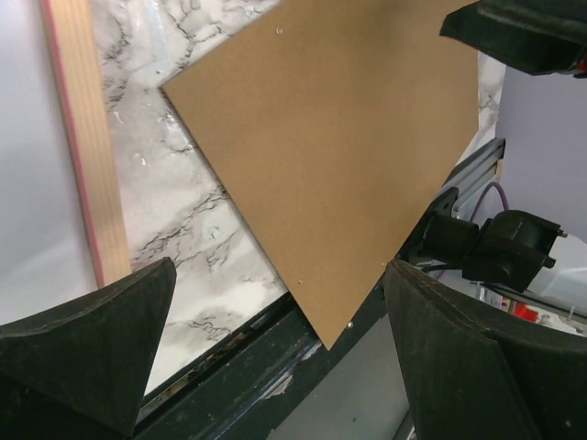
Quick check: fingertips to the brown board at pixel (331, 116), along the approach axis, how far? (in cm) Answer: 17.5 cm
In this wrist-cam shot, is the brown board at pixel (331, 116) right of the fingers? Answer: Yes
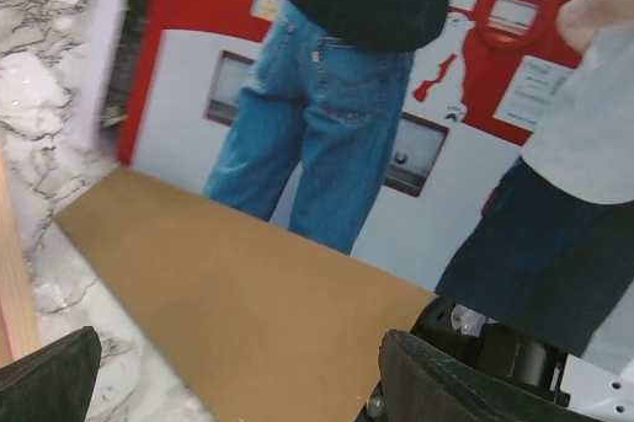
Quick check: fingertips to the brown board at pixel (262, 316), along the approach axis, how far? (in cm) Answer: 13.0 cm
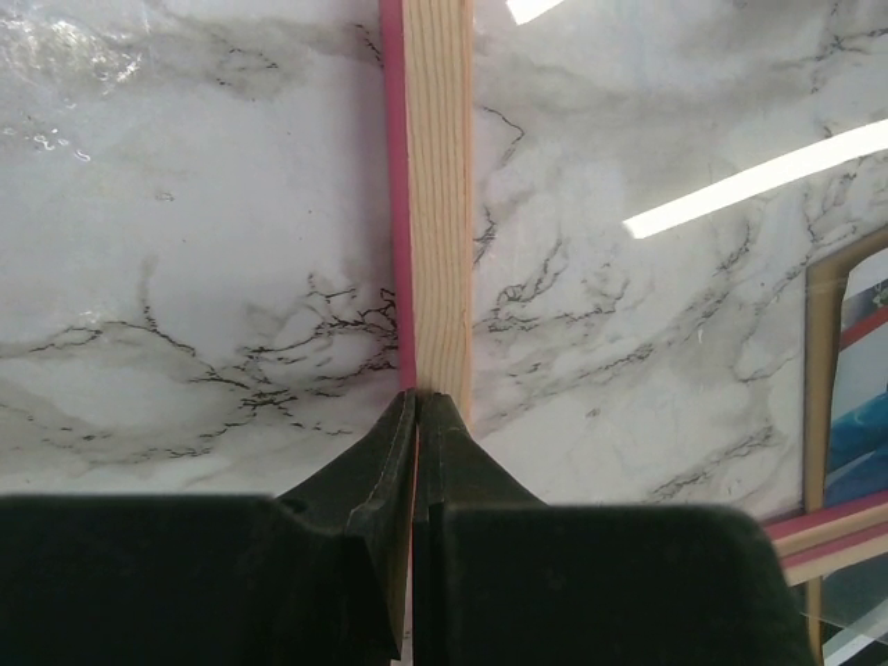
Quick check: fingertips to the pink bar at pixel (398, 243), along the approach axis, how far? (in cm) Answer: 3.4 cm
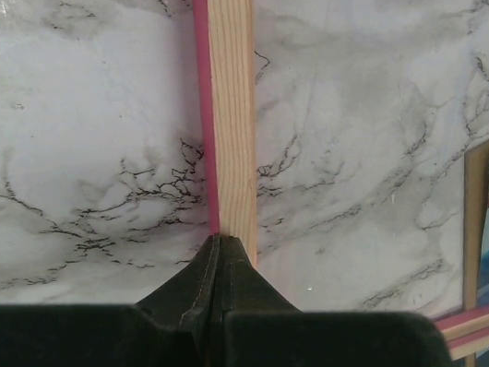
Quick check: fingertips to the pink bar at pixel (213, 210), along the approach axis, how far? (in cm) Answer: 1.7 cm
